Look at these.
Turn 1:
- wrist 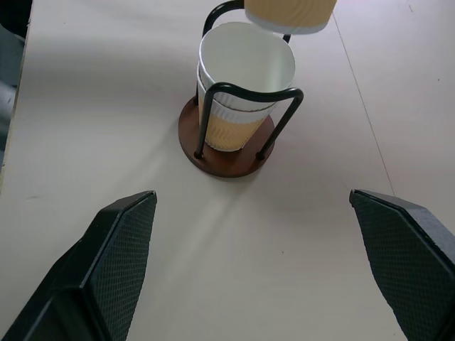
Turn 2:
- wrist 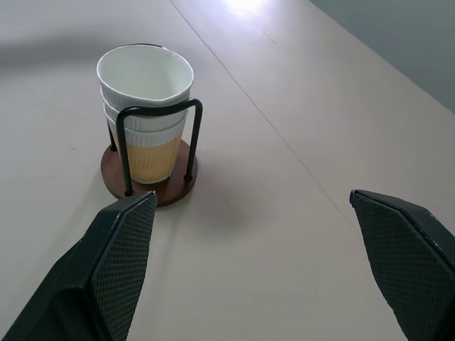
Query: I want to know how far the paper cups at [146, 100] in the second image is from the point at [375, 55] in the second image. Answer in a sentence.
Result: My estimate is 63.7 cm.
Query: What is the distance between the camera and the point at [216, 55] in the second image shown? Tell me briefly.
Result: Somewhere near 49.4 cm.
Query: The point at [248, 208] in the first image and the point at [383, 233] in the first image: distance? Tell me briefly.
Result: Close to 20.0 cm.
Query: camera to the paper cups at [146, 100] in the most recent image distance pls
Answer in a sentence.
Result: It's 19.4 cm away.
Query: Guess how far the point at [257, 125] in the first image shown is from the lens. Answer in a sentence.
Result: It's about 23.4 cm away.
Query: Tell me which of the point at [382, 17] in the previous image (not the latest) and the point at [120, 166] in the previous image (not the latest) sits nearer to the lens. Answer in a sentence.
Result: The point at [120, 166] in the previous image (not the latest) is in front.
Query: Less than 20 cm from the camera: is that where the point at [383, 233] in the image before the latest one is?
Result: yes
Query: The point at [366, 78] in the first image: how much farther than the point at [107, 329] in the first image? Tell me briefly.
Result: Roughly 31.3 cm.
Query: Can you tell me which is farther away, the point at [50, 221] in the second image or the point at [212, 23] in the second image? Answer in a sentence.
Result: That's the point at [212, 23] in the second image.
